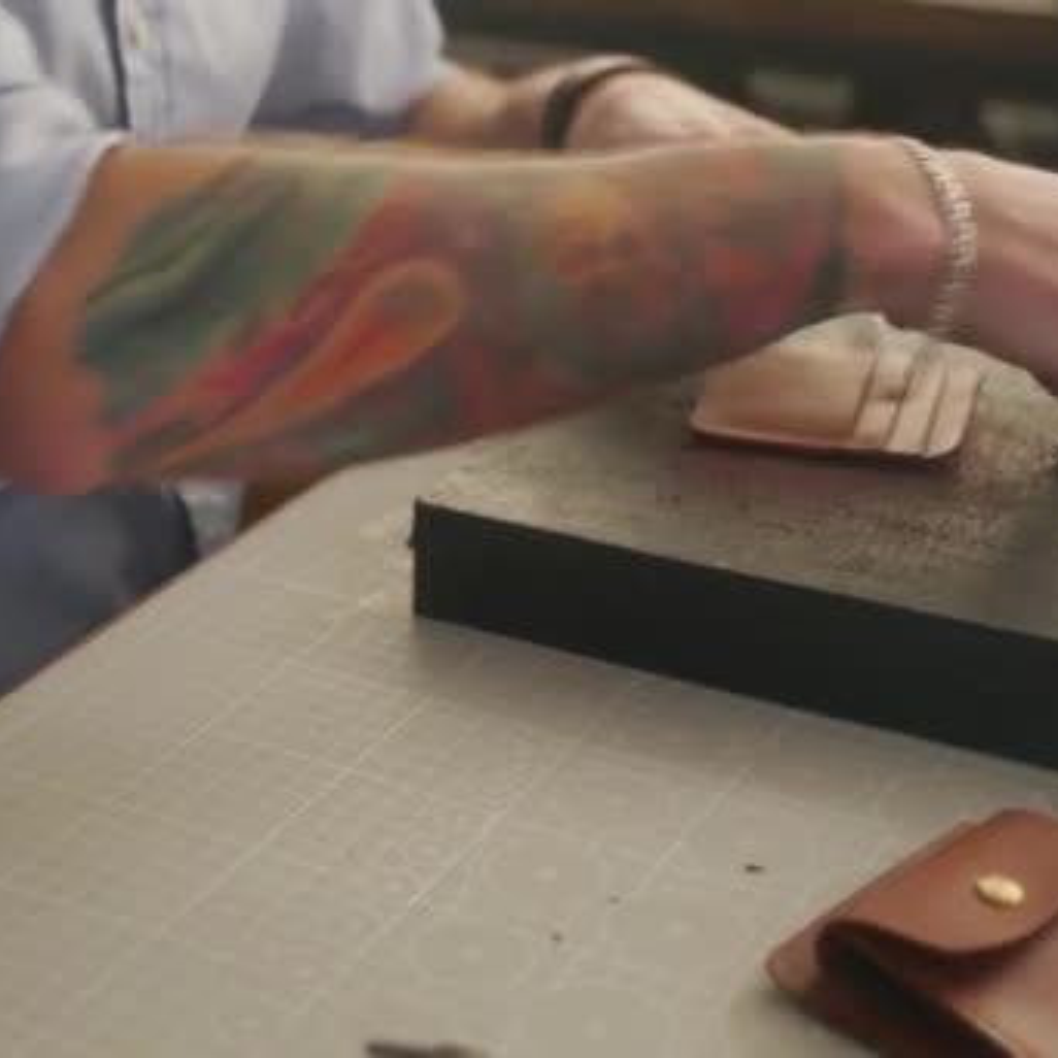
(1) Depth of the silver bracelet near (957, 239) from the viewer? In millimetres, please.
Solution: 1193 mm
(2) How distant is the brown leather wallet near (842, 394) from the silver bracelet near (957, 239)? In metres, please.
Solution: 0.111 m
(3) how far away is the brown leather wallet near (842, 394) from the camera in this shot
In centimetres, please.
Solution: 129.1 cm
